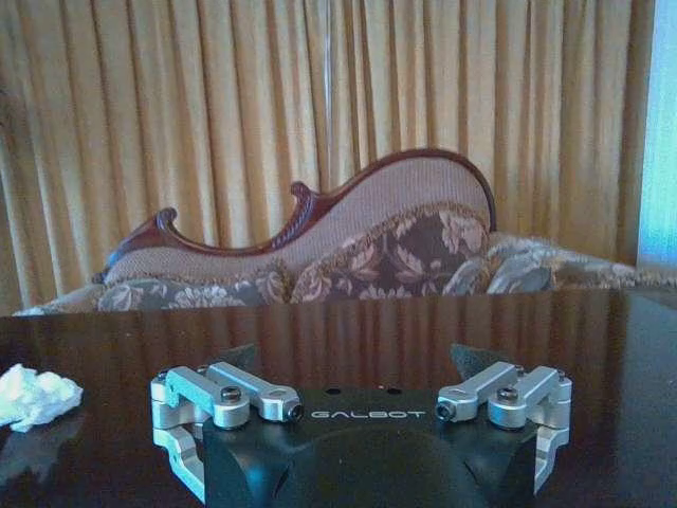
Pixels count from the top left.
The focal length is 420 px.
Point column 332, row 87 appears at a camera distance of 2.12m.
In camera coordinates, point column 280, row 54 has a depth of 2.10m.
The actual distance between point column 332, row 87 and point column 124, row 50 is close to 1.08m.
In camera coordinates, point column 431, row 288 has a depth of 1.43m.
